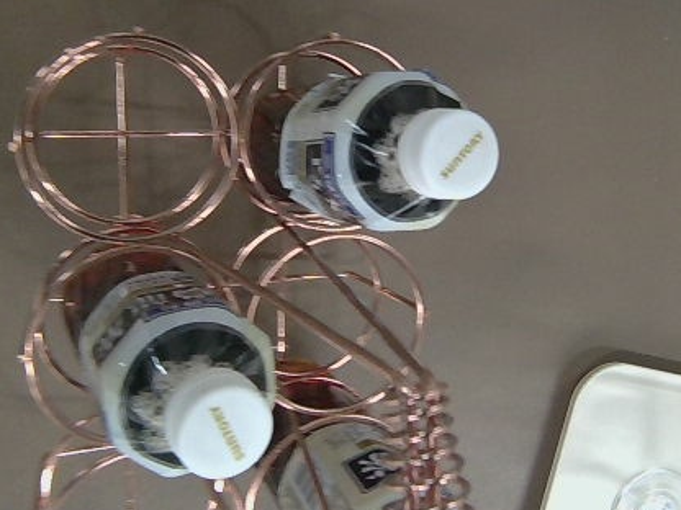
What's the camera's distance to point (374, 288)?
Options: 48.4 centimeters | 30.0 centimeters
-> 48.4 centimeters
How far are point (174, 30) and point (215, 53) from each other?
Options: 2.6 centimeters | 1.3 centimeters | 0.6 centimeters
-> 2.6 centimeters
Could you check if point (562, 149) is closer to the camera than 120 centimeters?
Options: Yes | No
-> Yes
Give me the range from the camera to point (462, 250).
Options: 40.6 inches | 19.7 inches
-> 19.7 inches
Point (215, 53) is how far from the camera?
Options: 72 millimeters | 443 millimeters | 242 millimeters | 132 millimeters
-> 443 millimeters
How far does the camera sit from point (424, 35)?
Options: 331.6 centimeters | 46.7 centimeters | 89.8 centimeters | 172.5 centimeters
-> 46.7 centimeters
